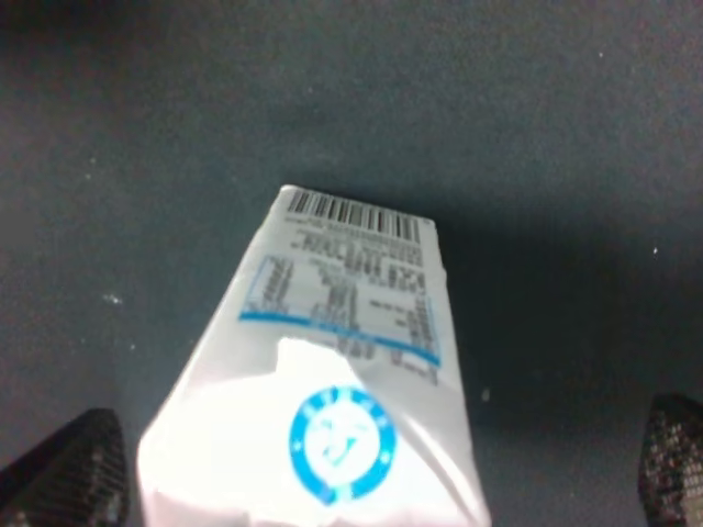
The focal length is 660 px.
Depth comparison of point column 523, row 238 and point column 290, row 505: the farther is point column 523, row 238.
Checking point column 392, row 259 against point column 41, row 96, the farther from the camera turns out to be point column 41, row 96.
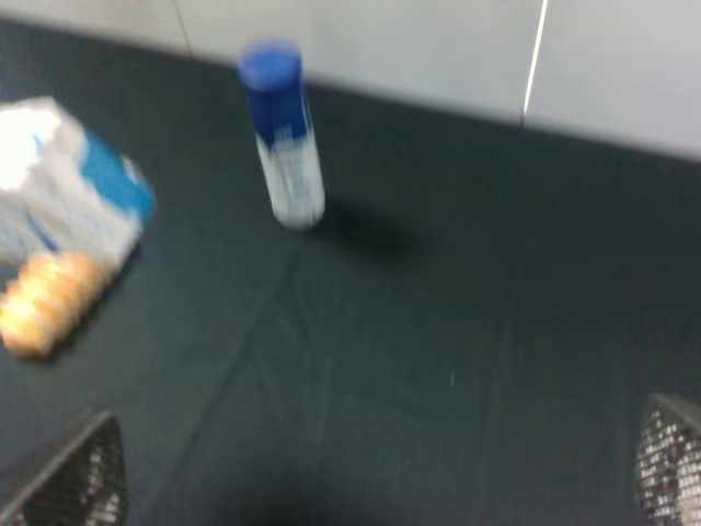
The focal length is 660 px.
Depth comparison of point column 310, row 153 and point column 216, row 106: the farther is point column 216, row 106.
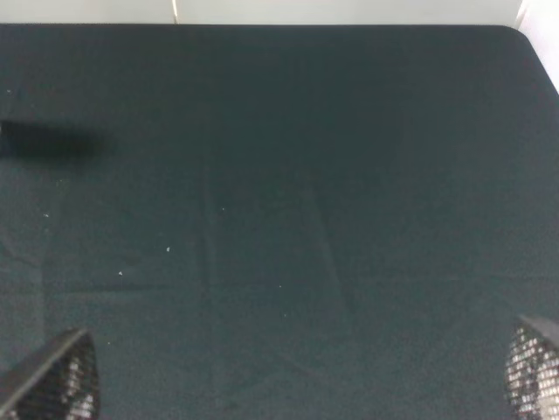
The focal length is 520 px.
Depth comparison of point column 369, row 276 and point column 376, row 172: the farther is point column 376, row 172.
